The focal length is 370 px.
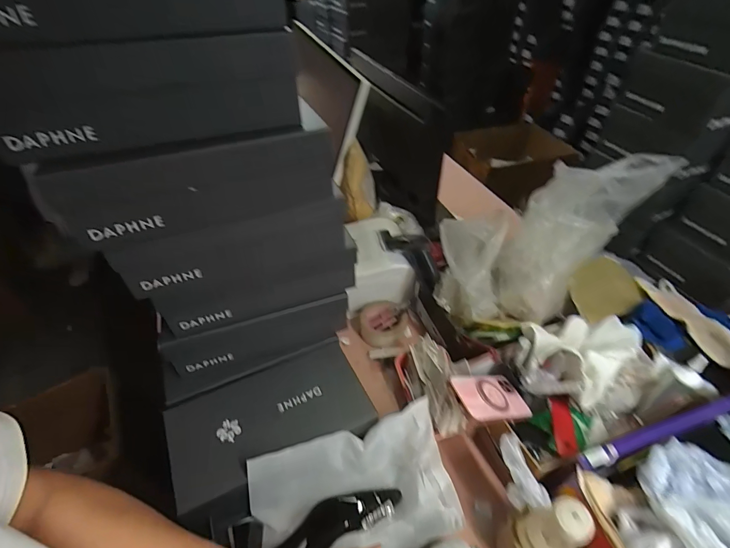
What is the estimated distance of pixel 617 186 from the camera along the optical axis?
0.601 metres

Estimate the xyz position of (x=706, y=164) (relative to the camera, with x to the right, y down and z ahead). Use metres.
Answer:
(0.643, -0.206, 0.703)

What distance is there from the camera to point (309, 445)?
53.3cm

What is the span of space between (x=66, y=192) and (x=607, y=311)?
2.812 feet

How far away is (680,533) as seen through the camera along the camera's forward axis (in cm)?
40.6

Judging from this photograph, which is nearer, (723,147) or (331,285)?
(331,285)

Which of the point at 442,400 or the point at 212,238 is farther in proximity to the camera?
the point at 442,400

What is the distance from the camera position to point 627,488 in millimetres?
498

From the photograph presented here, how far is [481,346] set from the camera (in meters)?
0.641

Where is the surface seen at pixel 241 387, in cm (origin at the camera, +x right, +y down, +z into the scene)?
(-20.4, 18.7, 61.4)

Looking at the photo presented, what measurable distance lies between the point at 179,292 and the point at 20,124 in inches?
9.56

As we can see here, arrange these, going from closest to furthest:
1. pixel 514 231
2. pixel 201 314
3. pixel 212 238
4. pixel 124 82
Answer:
pixel 124 82 < pixel 212 238 < pixel 201 314 < pixel 514 231

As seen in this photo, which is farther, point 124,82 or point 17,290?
point 17,290

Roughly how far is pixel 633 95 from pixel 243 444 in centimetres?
94.4

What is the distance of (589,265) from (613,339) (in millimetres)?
170

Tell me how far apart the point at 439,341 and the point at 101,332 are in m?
1.663

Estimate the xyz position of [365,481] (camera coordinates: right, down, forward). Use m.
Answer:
(0.000, 0.327, 0.590)

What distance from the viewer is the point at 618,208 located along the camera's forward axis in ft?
2.052

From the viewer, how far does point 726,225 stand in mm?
691

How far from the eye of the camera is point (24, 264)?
5.178 feet

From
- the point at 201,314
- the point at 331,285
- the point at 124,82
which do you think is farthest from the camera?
the point at 331,285

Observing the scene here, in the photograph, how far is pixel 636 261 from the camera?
84.1 centimetres

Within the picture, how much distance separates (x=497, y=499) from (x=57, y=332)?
188.5 centimetres
